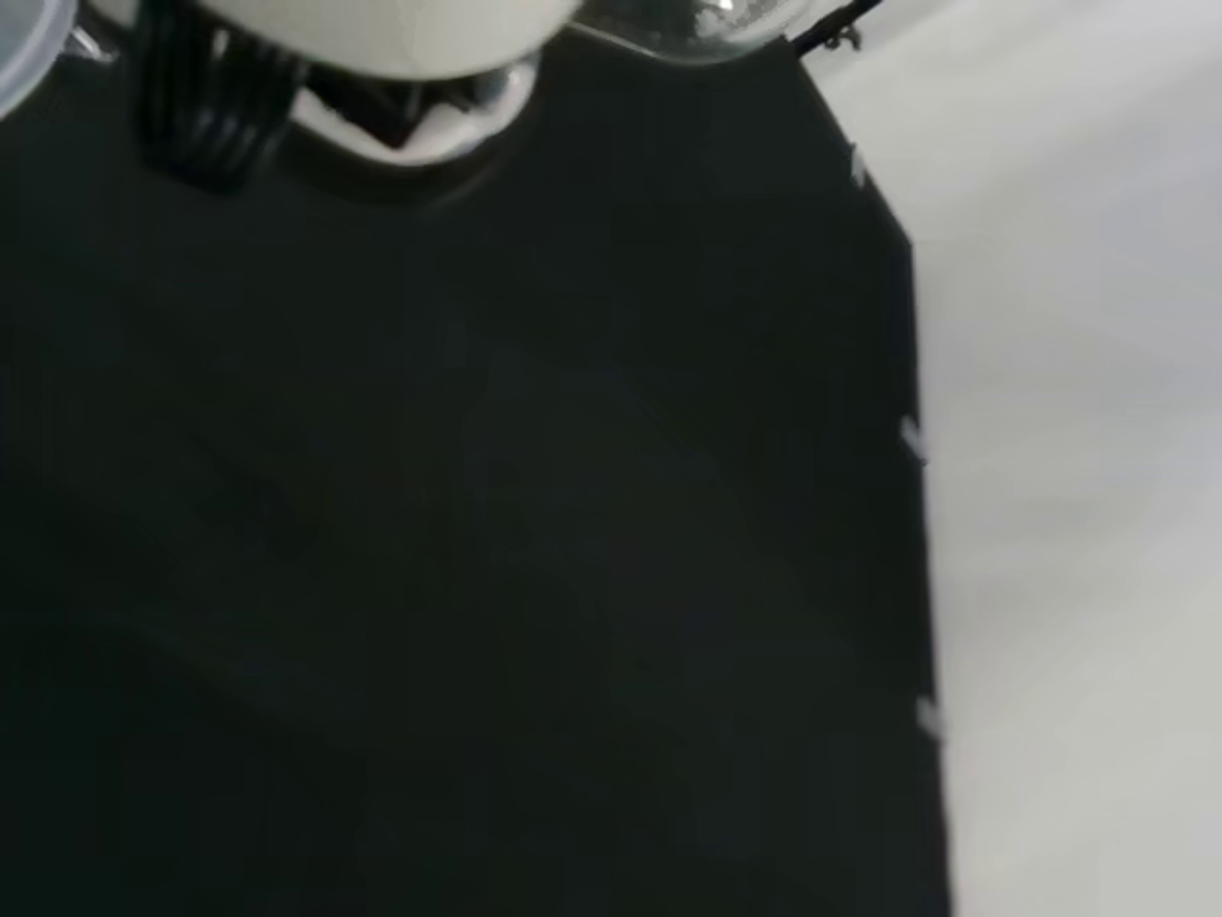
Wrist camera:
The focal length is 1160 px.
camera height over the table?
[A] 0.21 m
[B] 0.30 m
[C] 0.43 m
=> B
